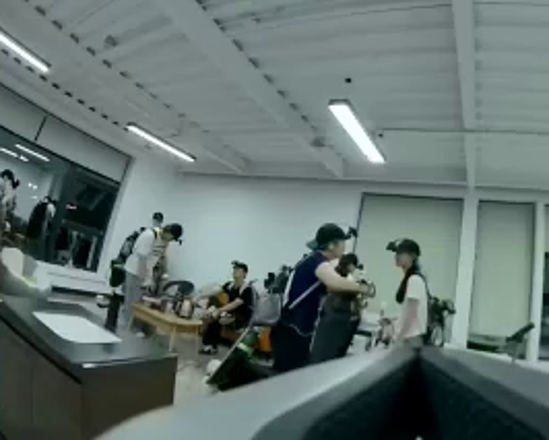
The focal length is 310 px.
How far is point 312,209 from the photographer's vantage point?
15.252 feet

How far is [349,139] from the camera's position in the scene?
3587 mm

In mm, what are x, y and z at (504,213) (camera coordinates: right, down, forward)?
(2872, -36, 3199)

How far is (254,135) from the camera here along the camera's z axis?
14.048 ft

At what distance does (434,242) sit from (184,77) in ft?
11.627

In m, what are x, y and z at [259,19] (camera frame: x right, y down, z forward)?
(-0.205, -1.430, 2.101)

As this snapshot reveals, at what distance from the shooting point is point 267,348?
3.990 meters

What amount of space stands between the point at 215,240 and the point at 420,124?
150.11 inches

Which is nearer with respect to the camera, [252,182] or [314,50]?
[314,50]

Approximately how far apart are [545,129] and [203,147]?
14.502 feet

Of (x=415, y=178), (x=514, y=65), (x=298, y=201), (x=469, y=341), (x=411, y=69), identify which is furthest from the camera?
(x=298, y=201)

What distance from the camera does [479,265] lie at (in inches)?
128.24

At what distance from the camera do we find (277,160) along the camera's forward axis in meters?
5.041

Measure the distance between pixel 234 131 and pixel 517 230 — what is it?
4011 mm

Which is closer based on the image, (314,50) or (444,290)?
(314,50)

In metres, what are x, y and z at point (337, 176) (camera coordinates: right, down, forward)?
(0.853, -0.607, 4.302)

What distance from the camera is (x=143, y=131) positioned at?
4.107 m

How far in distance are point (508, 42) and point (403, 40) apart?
736 millimetres

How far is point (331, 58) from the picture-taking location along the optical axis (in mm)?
2280

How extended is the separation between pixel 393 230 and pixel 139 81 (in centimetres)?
366.5

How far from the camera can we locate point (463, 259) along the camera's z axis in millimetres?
3324

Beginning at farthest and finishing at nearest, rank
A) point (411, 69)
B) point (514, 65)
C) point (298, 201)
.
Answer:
point (298, 201), point (411, 69), point (514, 65)

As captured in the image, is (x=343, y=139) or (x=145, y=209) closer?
(x=343, y=139)
